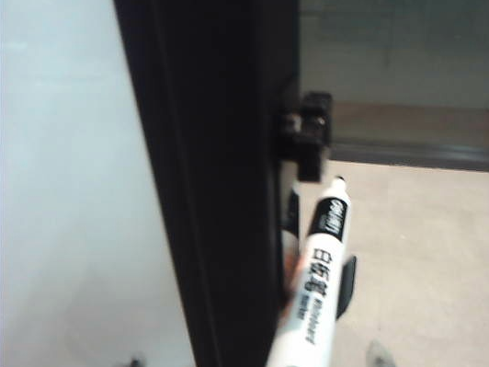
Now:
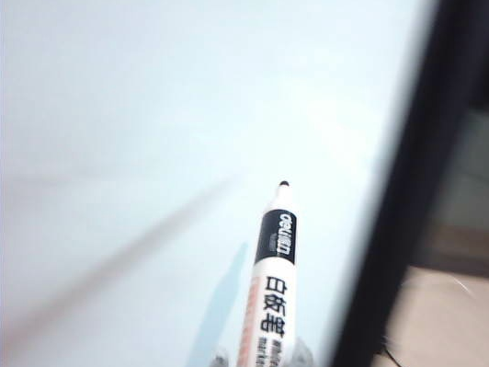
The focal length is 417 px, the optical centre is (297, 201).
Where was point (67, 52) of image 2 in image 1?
out of view
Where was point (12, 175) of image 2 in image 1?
out of view
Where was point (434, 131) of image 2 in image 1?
out of view
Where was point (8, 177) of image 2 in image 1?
out of view
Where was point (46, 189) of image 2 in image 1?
out of view
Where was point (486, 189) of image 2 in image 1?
out of view
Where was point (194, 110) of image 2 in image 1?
out of view
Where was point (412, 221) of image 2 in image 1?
out of view
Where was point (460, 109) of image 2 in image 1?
out of view
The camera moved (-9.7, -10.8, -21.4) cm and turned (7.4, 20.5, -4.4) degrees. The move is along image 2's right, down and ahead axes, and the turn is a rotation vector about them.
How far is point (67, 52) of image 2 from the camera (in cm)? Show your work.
Match in image 1: out of view, so can't triangulate
Depth ≈ 20.8 cm
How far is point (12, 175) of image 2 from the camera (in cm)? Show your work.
Match in image 1: out of view, so can't triangulate
Depth ≈ 23.6 cm
